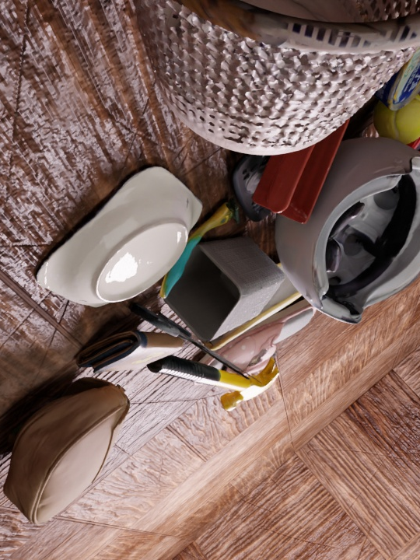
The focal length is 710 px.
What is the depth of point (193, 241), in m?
0.766
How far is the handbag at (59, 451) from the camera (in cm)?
88.9
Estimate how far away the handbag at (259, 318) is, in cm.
104.2
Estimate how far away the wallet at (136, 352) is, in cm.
86.2
